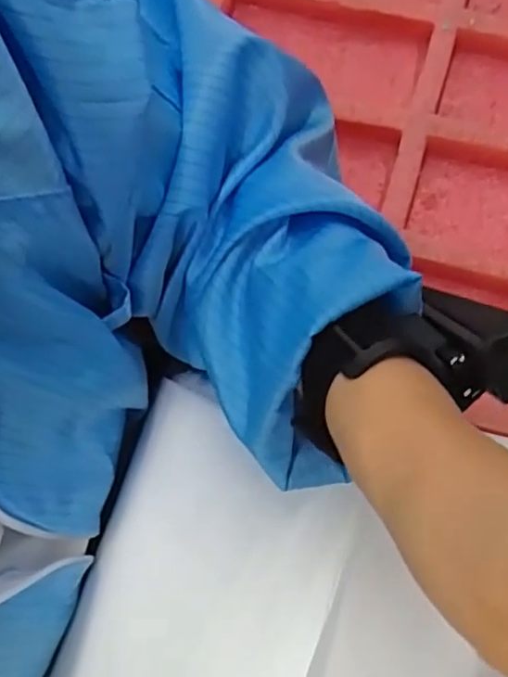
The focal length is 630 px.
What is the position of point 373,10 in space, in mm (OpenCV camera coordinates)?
(80, -211, 423)

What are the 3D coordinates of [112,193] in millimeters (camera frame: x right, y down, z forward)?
(-49, -51, 245)

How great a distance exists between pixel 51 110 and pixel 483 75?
0.302m

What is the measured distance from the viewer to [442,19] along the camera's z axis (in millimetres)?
406

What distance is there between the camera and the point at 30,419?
25.8 centimetres

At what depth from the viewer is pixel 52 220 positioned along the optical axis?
0.222 metres

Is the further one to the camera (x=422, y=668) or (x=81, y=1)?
(x=422, y=668)

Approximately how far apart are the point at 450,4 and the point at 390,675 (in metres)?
0.399

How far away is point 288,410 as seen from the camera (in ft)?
0.867

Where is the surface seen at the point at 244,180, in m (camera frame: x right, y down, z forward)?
(-0.002, -0.070, 0.297)

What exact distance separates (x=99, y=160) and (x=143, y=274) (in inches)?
2.80

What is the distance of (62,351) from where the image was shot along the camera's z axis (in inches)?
10.18

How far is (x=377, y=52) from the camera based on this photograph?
0.428 meters

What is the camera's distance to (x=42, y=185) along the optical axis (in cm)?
21.3

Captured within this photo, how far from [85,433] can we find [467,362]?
16.9 cm

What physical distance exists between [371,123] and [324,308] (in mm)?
204

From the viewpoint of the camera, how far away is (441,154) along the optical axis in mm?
389

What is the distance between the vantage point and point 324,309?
239 mm

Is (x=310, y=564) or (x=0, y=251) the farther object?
(x=310, y=564)

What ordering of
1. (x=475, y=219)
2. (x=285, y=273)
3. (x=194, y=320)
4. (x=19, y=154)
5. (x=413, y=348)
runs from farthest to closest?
1. (x=475, y=219)
2. (x=194, y=320)
3. (x=285, y=273)
4. (x=413, y=348)
5. (x=19, y=154)

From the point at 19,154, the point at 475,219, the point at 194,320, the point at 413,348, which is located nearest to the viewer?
the point at 19,154

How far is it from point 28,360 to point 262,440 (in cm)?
9.6

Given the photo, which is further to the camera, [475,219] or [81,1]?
[475,219]
